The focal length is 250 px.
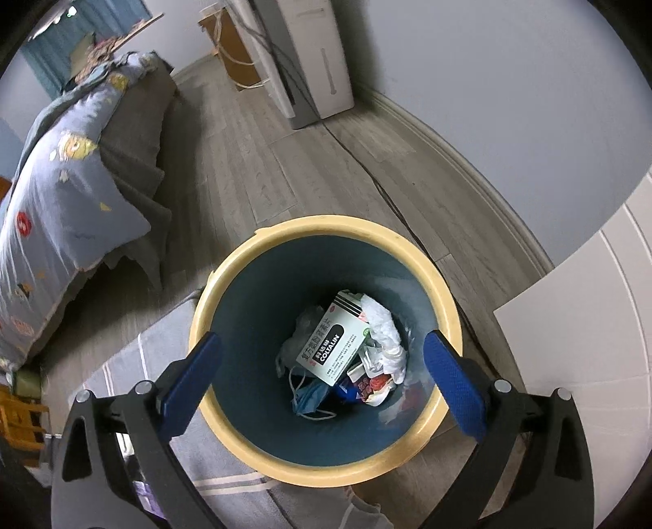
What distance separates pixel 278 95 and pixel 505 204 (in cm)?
69.9

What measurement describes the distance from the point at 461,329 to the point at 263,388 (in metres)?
0.36

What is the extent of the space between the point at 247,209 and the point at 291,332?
0.39 m

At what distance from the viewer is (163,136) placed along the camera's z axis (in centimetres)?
106.9

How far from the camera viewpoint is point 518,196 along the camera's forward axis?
36.2cm

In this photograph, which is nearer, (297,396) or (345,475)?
(345,475)

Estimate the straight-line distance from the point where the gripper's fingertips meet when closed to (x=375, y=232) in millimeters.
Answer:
132

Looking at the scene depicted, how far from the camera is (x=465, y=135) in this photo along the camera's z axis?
0.42m

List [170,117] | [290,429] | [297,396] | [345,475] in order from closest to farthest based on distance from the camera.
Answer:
[345,475]
[290,429]
[297,396]
[170,117]

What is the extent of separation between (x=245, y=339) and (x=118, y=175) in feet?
2.07

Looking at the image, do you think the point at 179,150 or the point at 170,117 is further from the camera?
the point at 170,117

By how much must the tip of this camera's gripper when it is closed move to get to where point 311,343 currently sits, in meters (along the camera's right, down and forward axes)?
(-0.019, 0.078, 0.233)

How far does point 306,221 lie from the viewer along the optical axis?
0.828ft

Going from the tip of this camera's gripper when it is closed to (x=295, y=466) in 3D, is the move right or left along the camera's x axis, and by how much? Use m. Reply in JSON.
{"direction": "left", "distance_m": 0.025}

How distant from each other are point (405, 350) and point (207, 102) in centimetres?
153.9

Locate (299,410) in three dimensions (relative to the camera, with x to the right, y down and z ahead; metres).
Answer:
(-0.033, 0.205, 0.314)

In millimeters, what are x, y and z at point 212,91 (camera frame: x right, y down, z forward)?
(-704, -1116, 1190)

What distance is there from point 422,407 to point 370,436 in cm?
7.3

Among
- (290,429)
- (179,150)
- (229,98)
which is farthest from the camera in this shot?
(229,98)

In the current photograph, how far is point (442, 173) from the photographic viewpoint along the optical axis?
55.3 centimetres

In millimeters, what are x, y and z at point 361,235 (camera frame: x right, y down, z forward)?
(37, -30, 239)

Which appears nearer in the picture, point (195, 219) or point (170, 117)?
point (195, 219)

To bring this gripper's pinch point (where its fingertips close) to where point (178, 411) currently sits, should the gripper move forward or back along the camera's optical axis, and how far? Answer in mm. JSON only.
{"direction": "back", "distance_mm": 66}

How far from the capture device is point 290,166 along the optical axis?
678mm

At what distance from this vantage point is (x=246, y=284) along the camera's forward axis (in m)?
0.27

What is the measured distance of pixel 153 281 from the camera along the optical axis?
0.59 meters

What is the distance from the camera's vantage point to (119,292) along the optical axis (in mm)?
659
